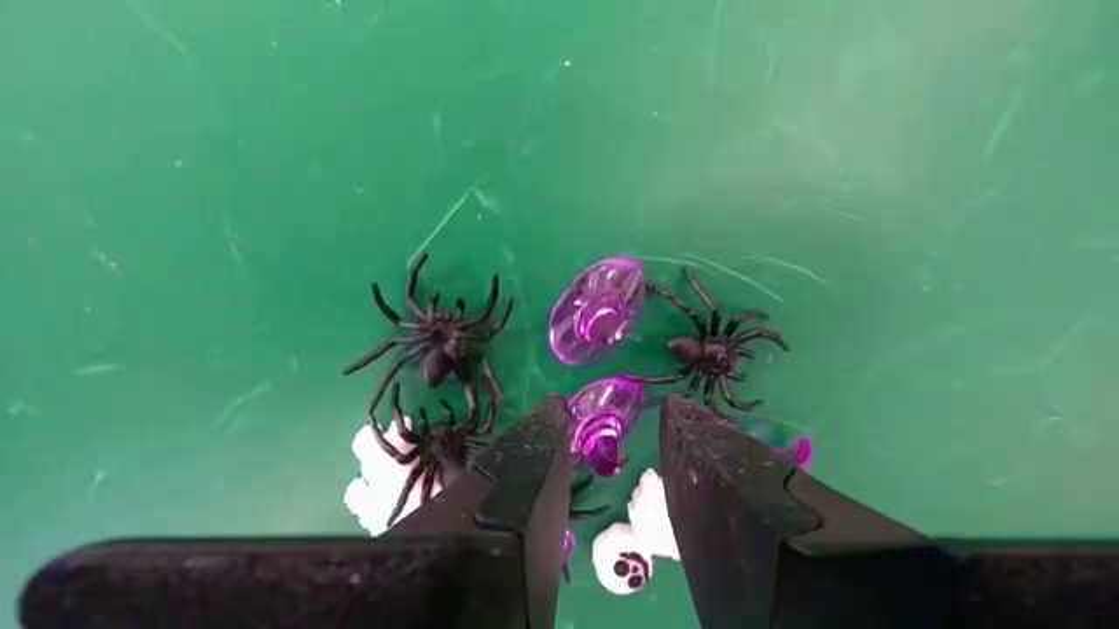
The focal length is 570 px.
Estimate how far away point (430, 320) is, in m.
0.112
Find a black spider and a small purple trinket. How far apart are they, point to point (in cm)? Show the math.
Black spider: at (708, 352), depth ≈ 11.9 cm
Small purple trinket: at (597, 308), depth ≈ 11.5 cm
Gap in the image plane ≈ 2.5 cm
Depth gap = 11.9 - 11.5 = 0.4 cm
Straight-line distance = √(gap in the image plane² + depth gap²) = √(2.5² + 0.4²) = 2.5 cm
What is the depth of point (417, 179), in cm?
10.8
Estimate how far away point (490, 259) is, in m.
0.113
